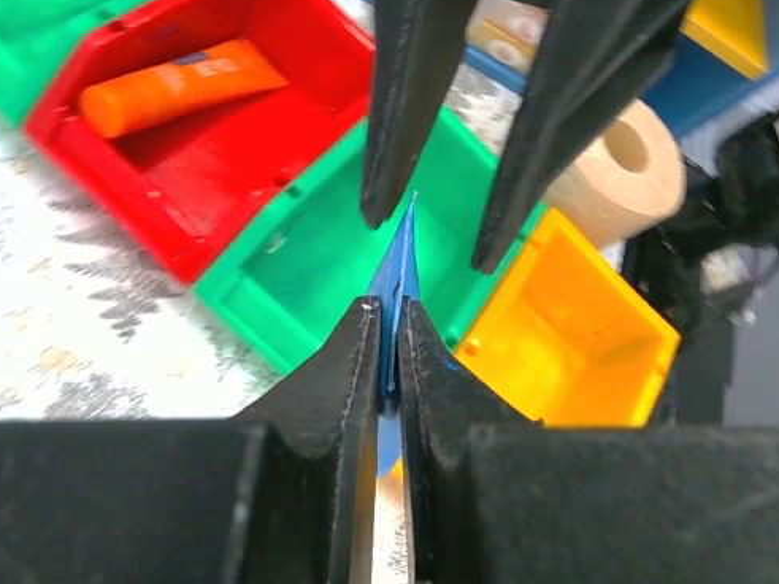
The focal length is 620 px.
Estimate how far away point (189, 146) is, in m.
0.385
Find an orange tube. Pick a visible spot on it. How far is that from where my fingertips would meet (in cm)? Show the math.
Where the fingertips would meet: pixel (389, 311), depth ≈ 14.9 cm
Orange tube: pixel (178, 88), depth ≈ 34.7 cm
Forward = object depth - fingertip depth = 34.7 - 14.9 = 19.8 cm
Right of the fingertips ≈ -12.0 cm
Down from the fingertips ≈ -10.1 cm
Distance = sqrt(forward^2 + right^2 + down^2) = sqrt(19.8^2 + (-12.0)^2 + (-10.1)^2) = 25.3 cm
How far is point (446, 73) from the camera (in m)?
0.159
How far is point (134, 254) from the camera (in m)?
0.348
